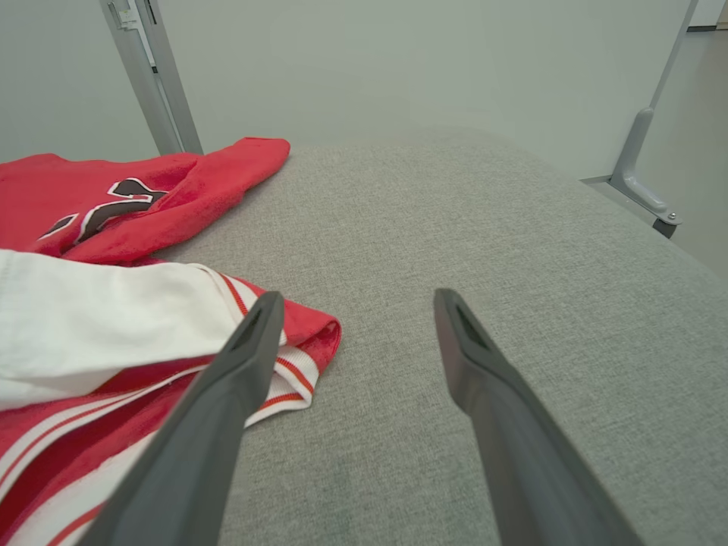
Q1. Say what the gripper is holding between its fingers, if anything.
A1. Nothing, it is empty

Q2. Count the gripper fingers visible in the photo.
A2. There are two gripper fingers.

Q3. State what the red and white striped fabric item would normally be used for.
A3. Being worn as clothing

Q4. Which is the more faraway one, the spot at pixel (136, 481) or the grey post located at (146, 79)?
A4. grey post located at (146, 79)

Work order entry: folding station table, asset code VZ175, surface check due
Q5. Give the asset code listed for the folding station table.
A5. VZ175

